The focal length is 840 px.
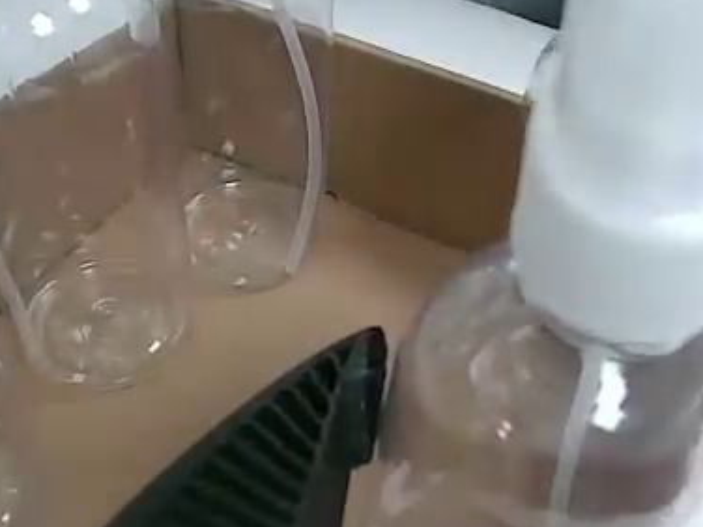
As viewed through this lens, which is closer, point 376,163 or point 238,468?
point 238,468

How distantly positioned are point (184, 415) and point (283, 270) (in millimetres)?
47

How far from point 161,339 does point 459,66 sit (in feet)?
0.545

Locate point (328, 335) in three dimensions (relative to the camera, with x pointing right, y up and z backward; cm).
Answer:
(-0.6, -1.9, -22.3)

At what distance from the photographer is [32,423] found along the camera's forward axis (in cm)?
20.2

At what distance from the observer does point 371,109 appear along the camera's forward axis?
0.226m

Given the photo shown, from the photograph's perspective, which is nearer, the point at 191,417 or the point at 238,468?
the point at 238,468

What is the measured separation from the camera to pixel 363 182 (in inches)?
9.61

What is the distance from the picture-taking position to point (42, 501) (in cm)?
18.8

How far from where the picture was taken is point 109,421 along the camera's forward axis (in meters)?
0.204

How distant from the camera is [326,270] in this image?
238 millimetres

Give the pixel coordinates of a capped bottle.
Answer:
(588, 434)

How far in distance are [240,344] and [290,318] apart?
0.049ft

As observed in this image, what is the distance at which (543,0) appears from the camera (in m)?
0.325

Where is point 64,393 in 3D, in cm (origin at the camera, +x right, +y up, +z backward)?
(-6.7, -3.1, -20.9)

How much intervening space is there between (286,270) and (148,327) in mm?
38

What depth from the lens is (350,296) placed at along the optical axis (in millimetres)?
232
